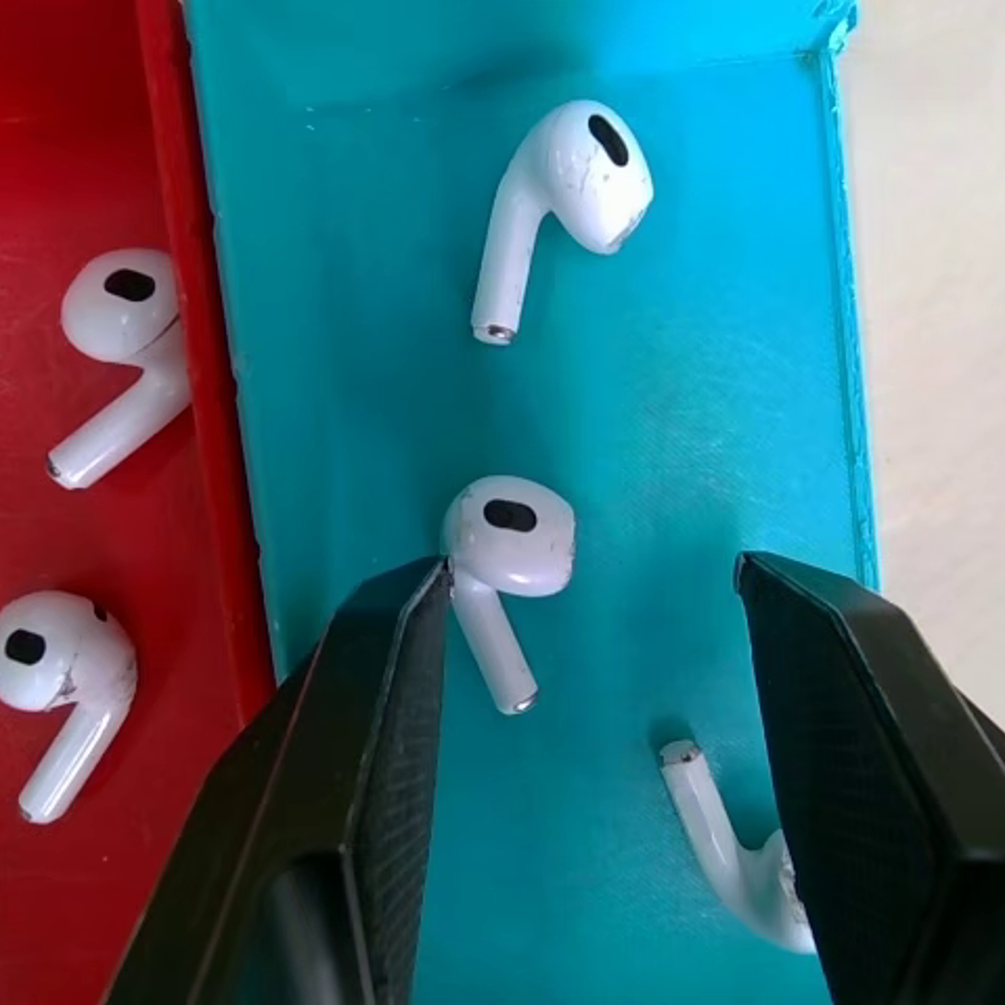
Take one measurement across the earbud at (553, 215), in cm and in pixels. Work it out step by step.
True span ≈ 3.1 cm
Endpoints: (471, 319), (625, 126)
Span in pixels = √((625 − 471)² + (319 − 126)²) = 247 px
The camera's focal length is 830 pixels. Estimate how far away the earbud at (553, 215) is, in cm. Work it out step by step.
Distance from the camera = focal length × true span / span in pixels = 830 × 3.1 / 247 = 10.4 cm
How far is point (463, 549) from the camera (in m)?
0.107
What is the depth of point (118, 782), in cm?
12.9
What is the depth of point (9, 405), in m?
0.124
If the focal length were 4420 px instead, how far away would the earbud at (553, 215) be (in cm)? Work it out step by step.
Distance from the camera = focal length × true span / span in pixels = 4420 × 3.1 / 247 = 55.5 cm
